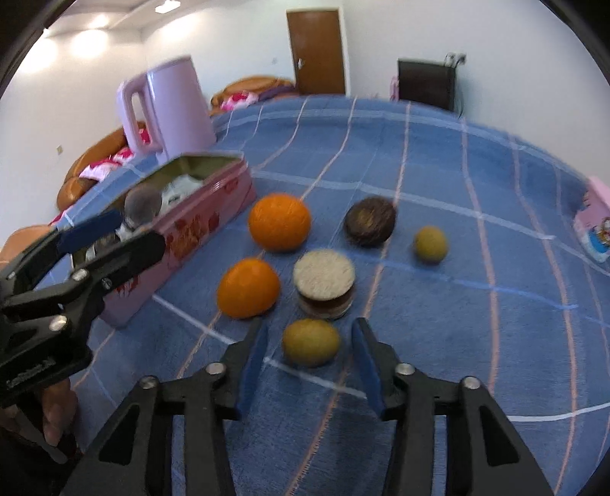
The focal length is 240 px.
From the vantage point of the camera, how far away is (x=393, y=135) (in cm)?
28.6

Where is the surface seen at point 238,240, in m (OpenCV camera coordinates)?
(-0.059, -0.019, 0.195)

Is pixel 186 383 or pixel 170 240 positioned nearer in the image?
pixel 186 383

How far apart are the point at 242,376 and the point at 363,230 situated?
4.97 inches

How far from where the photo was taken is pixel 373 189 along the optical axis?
22.4cm

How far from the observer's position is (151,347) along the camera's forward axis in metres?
0.13

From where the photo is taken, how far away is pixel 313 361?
10.8 centimetres

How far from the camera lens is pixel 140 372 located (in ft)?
0.38

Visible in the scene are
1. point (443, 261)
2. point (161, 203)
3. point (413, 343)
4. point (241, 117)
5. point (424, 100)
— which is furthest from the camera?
point (424, 100)

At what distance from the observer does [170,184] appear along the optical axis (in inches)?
10.93

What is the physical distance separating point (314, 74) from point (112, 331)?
4.42 m

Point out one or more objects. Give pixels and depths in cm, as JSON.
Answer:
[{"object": "small yellow-green fruit", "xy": [310, 343], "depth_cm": 10.8}]

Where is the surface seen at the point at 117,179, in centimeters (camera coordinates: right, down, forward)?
(-40.5, -17.8, 35.4)

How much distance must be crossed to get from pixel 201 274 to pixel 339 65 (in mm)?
4465

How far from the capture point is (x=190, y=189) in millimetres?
278

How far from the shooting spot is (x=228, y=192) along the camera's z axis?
201 mm

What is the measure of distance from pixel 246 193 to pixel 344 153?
0.15 meters

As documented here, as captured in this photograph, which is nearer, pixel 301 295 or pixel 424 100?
pixel 301 295
